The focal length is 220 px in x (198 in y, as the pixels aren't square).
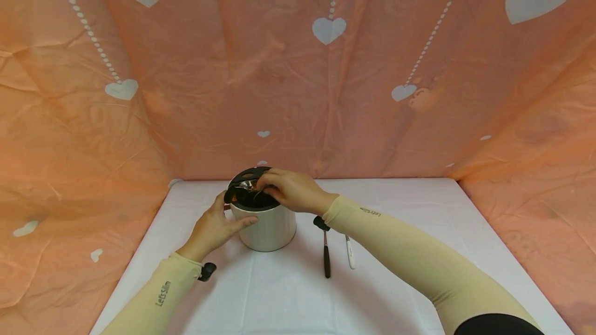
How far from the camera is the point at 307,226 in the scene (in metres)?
0.65

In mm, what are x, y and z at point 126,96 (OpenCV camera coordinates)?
(-377, -169, 475)

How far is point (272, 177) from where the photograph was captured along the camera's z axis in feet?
1.38

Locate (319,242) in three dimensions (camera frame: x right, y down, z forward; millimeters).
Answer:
(51, 234, 612)

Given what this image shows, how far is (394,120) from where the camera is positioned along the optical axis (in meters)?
0.58

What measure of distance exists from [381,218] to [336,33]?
36.7 cm

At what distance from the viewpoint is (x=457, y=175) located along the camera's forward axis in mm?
791

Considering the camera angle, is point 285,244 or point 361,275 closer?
point 361,275

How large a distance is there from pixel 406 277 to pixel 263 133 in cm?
45.8

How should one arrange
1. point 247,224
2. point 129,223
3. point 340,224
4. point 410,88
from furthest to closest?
point 129,223, point 410,88, point 247,224, point 340,224

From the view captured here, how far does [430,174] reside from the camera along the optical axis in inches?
31.46

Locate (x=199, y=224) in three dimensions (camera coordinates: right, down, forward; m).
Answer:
(-0.208, 0.133, 0.455)

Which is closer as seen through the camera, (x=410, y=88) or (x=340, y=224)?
(x=340, y=224)

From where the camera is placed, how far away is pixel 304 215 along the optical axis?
678 millimetres

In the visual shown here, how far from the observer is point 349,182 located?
0.78m

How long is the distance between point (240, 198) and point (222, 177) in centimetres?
32.0

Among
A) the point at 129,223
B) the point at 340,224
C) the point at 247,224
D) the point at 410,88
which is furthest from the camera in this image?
the point at 129,223

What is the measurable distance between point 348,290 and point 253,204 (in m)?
0.32

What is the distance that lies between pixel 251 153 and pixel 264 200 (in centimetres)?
22.9

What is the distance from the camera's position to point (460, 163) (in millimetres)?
740

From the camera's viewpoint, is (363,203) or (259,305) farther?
(363,203)

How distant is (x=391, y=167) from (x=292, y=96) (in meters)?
0.46

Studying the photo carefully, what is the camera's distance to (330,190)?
0.74 m
